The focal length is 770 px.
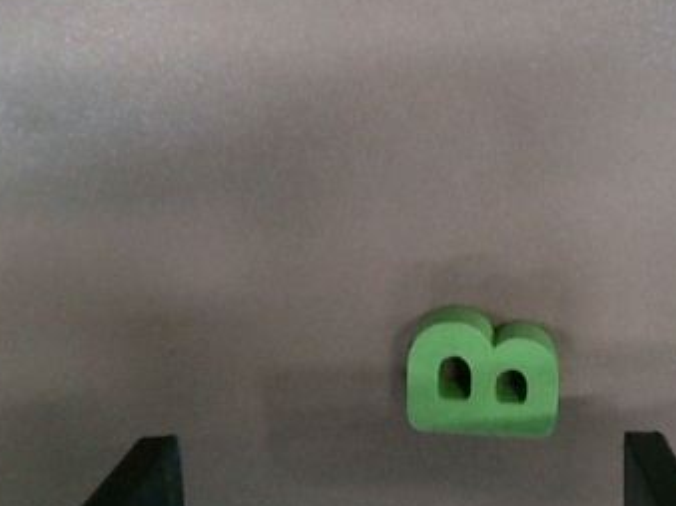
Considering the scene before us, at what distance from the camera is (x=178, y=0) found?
15.7cm

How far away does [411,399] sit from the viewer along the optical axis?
6.30 inches

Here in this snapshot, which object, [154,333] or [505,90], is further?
[154,333]

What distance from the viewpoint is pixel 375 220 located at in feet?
0.527

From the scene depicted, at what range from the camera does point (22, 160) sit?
0.174 metres

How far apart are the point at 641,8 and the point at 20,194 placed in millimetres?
135

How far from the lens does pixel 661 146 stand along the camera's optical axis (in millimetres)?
144

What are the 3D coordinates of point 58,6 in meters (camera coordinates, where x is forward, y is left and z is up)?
(0.163, 0.057, 0.051)

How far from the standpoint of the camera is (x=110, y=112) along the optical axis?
16.7cm

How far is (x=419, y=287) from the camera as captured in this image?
16.3cm

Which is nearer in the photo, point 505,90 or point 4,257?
point 505,90

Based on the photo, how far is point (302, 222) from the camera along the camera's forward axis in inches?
6.48

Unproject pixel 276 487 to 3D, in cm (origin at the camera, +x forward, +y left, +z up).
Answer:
(18.4, 1.3, -5.2)

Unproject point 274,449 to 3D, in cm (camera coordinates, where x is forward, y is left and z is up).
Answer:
(18.1, 1.3, -4.3)

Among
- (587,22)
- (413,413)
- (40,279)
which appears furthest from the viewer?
(40,279)

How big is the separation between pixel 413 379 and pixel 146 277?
0.062 meters

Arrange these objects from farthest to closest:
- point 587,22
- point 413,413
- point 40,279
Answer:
point 40,279 > point 413,413 > point 587,22

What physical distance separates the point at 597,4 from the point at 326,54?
5.4 centimetres

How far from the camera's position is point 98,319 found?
0.595ft

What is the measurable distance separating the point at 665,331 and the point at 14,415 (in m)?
0.147

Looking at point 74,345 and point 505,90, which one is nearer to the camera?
point 505,90

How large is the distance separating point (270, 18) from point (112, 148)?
44 millimetres

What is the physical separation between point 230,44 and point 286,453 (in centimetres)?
9.0
